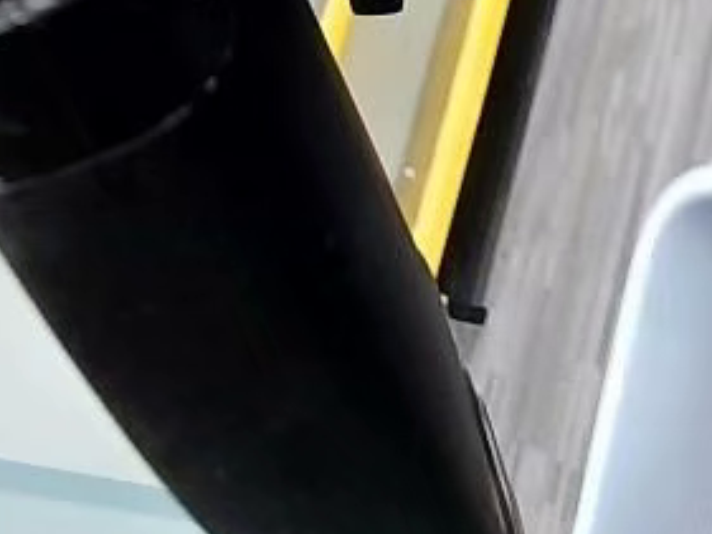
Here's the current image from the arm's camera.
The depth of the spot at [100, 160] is 5.9 cm.
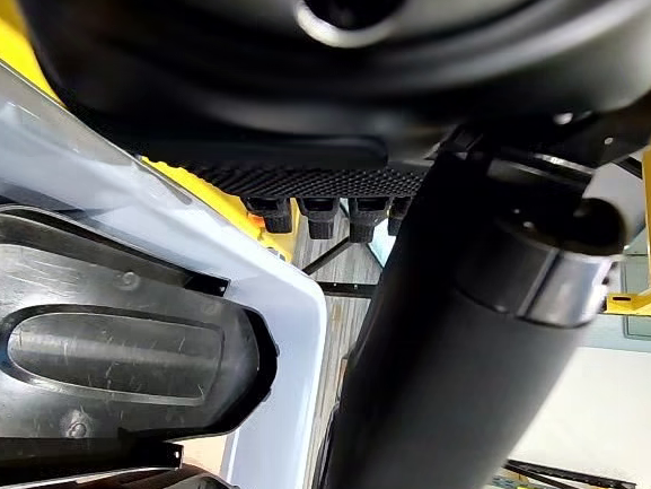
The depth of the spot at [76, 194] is 21.7 cm.
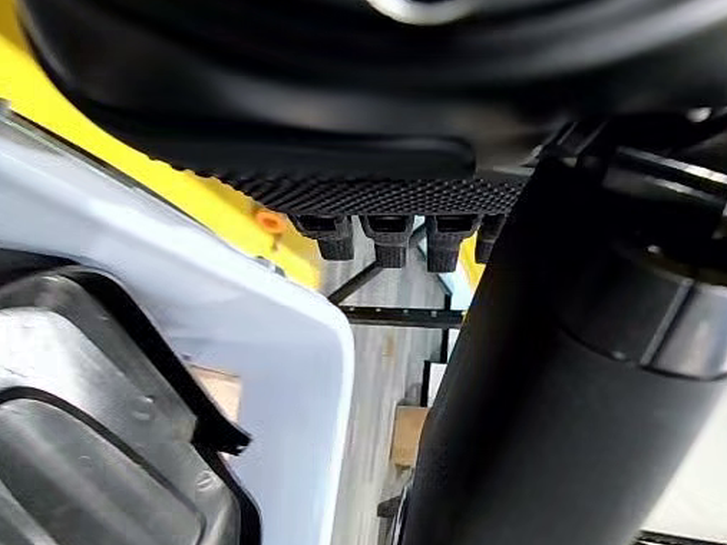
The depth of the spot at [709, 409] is 5.7 cm.
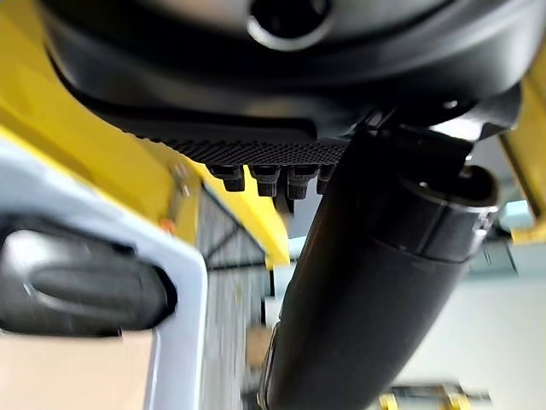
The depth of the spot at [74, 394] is 33.9 cm.
